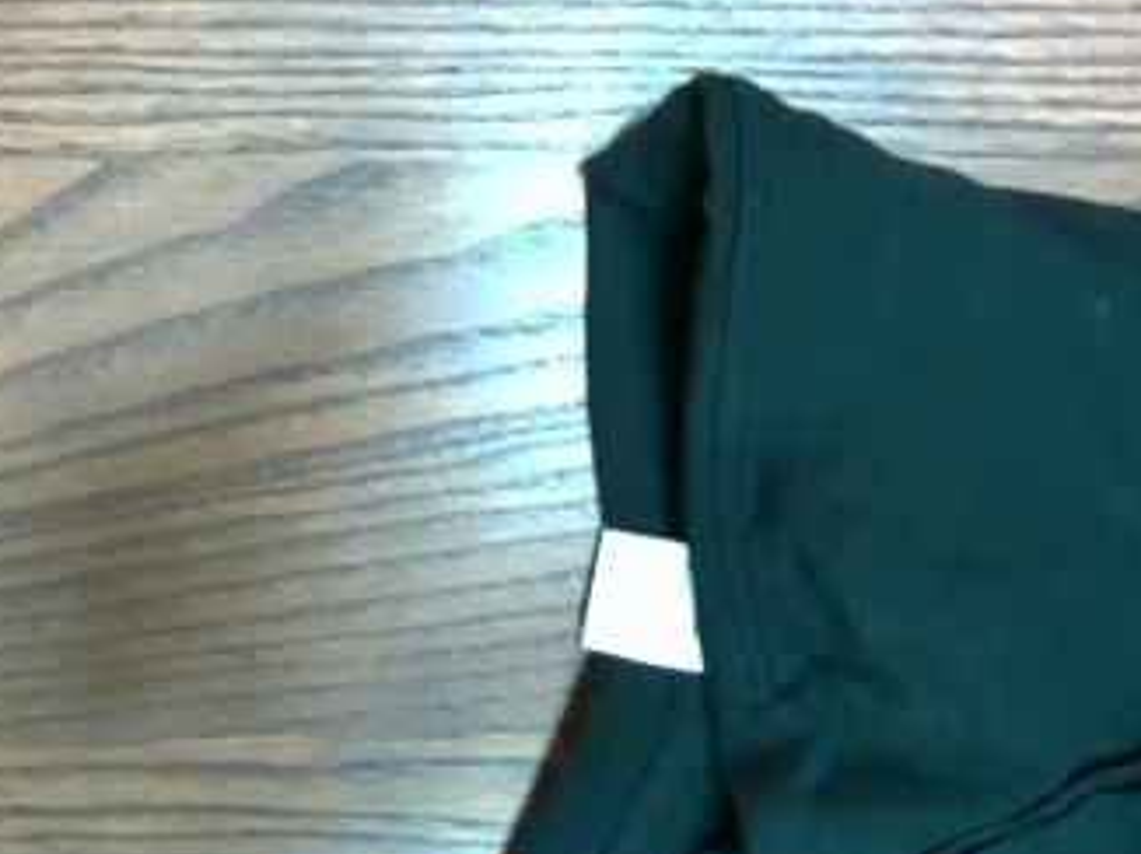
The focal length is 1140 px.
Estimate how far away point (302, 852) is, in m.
0.253
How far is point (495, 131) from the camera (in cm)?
22.7
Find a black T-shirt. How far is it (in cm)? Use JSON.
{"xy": [1121, 481], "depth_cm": 24.3}
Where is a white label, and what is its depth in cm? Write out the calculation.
Position in the image: (638, 624)
Endpoints: (640, 660), (661, 539)
Apparent span = sqrt((661 - 640)**2 + (660 - 539)**2) = 123 px
Actual span ~ 2.6 cm
Distance = focal length * actual span / apparent span = 1140 * 2.6 / 123 = 24.1 cm
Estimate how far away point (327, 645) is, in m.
0.244
